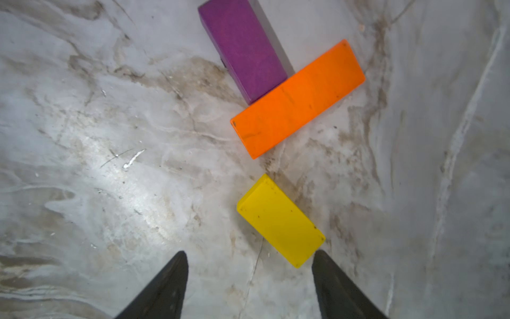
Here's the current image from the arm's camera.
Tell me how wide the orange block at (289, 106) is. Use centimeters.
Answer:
About 3 centimeters
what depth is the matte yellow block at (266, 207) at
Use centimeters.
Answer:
About 12 centimeters
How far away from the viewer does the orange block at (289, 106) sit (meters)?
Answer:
About 0.11 meters
